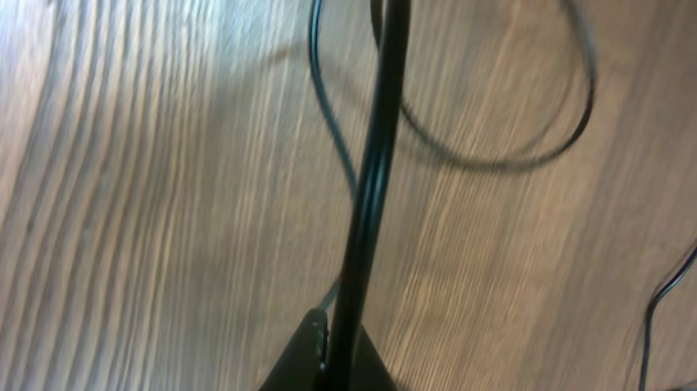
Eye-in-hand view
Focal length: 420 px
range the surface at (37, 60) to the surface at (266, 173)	9 centimeters
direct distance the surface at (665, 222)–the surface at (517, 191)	13 centimeters
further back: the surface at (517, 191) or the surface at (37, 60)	the surface at (517, 191)
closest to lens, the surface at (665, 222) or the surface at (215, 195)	the surface at (215, 195)
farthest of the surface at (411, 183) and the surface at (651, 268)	the surface at (651, 268)
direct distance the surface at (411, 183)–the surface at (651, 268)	21 centimeters
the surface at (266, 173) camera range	19 centimeters
